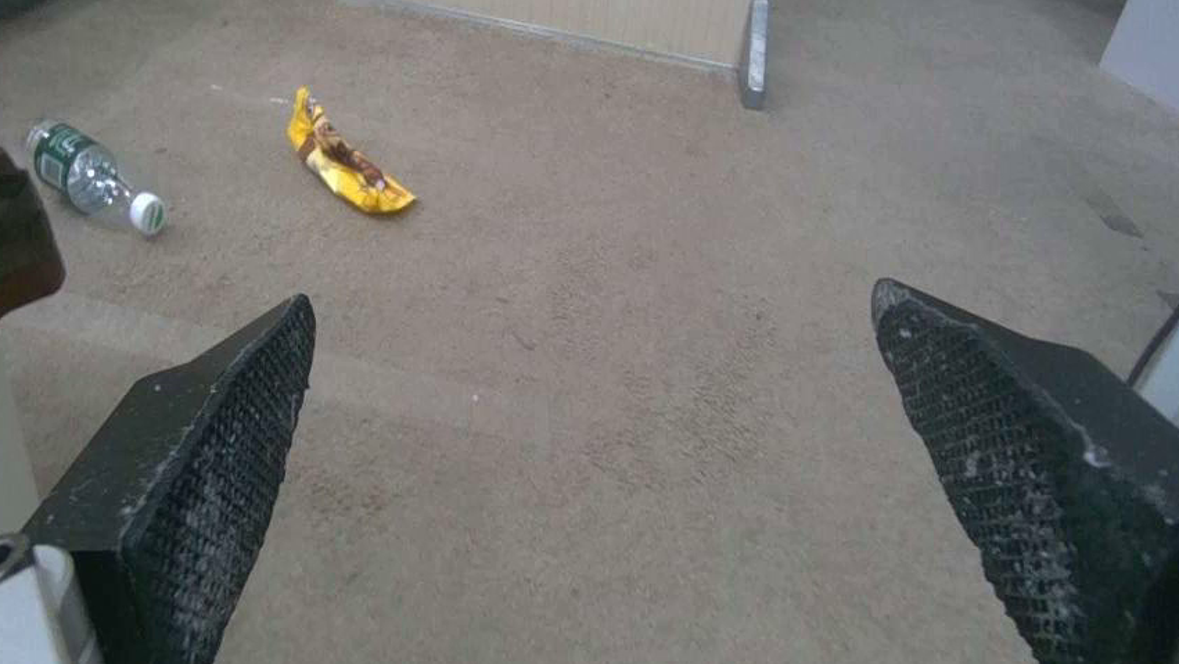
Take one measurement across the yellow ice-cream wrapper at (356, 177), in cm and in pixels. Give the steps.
Real span ≈ 19.4 cm
Opposite edges: (292, 112), (392, 213)
Apparent span = √((392 − 292)² + (213 − 112)²) = 142 px
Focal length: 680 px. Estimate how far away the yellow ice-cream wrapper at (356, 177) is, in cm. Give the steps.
Distance = focal length × real span / apparent span = 680 × 19.4 / 142 = 92.9 cm
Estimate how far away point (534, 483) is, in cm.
58.1
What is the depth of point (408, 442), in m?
0.593
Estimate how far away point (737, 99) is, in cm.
121.9
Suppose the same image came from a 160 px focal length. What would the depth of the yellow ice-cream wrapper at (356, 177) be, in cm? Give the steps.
Distance = focal length × real span / apparent span = 160 × 19.4 / 142 = 21.9 cm
